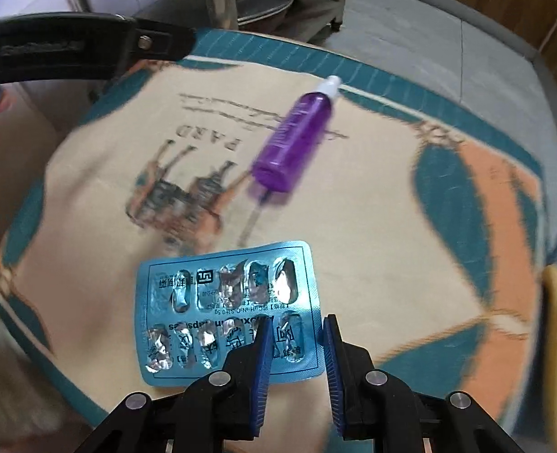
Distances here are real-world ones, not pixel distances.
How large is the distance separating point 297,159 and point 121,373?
189mm

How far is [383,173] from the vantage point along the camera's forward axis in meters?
0.204

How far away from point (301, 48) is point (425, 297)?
0.284 metres

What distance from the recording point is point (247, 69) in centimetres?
25.8

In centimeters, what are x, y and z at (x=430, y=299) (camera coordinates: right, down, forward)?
(10.1, 4.7, 16.2)

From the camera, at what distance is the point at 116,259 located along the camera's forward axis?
17.9cm

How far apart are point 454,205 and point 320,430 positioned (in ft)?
0.627

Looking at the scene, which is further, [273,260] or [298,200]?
[298,200]

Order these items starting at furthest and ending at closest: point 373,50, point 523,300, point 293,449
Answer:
1. point 373,50
2. point 523,300
3. point 293,449

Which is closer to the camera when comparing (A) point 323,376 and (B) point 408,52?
(A) point 323,376

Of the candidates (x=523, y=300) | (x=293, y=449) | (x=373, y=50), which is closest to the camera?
(x=293, y=449)

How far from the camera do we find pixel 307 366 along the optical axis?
0.113 meters

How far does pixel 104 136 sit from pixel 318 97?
0.686 feet

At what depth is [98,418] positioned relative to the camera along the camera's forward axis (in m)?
0.130

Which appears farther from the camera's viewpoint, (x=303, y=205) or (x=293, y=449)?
(x=303, y=205)

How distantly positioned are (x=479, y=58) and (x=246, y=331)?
1204mm

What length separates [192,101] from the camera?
0.243 m

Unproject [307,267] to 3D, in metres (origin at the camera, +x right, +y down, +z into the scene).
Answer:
(0.014, 0.019, 0.131)

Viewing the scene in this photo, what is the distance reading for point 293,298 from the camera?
12.3 centimetres

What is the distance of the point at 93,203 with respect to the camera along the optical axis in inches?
7.89

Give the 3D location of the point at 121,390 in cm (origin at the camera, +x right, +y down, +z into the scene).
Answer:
(-10.9, 10.4, 14.0)

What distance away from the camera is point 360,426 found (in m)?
0.057

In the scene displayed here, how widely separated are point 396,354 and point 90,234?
0.793 ft
